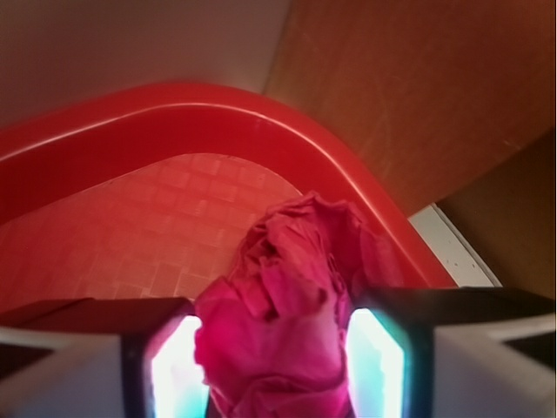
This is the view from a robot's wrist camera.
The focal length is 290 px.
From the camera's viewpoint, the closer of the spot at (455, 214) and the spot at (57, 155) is the spot at (57, 155).
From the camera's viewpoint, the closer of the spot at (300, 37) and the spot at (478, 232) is the spot at (300, 37).
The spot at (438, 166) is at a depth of 7.8 cm.
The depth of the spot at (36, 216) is 7.9 cm.
